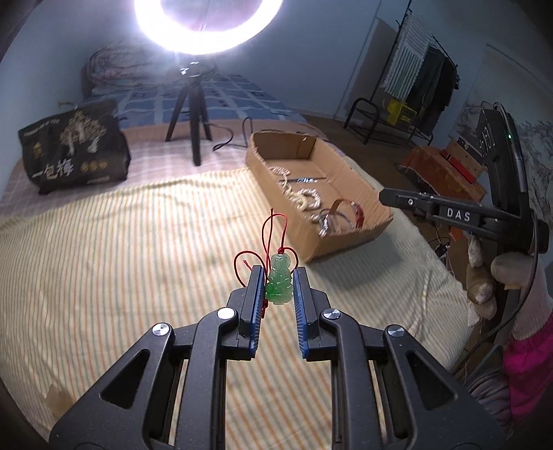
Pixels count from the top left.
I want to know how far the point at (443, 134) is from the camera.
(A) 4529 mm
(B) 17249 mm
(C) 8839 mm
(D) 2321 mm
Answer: D
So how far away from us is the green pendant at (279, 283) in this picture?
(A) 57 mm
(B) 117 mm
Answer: B
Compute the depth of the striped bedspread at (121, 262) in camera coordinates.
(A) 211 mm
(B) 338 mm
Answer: A
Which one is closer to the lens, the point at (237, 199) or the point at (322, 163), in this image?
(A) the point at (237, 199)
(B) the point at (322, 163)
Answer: A
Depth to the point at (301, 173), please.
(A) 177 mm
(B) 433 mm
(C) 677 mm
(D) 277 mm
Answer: B
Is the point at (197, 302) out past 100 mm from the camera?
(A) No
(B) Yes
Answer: B
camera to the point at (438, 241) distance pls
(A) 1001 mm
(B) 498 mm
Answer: A
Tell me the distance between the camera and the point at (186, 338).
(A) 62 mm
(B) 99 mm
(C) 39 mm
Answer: A
